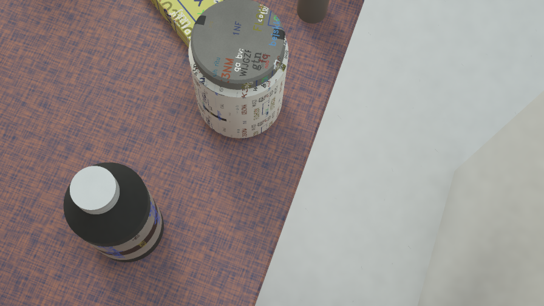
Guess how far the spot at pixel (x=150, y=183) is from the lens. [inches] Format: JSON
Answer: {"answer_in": 21.5}
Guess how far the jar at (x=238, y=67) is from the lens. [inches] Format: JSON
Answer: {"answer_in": 17.9}
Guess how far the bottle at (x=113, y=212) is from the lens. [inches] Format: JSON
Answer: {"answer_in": 16.7}
